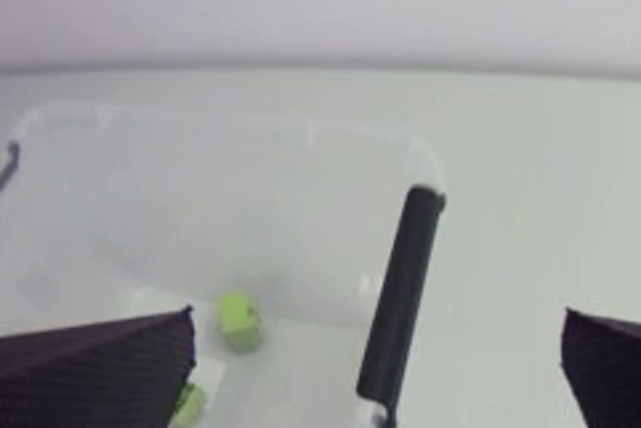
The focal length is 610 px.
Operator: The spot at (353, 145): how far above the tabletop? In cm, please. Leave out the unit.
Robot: 16.6
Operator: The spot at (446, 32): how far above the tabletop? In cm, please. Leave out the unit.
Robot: 4.6
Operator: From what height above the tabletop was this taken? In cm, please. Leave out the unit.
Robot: 38.7
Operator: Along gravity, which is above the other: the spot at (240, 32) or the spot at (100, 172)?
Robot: spot at (100, 172)
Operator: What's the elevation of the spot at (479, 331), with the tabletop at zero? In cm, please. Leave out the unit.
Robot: 0.0
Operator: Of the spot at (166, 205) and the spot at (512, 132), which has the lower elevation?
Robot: spot at (512, 132)
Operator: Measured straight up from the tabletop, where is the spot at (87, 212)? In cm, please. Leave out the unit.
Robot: 8.5
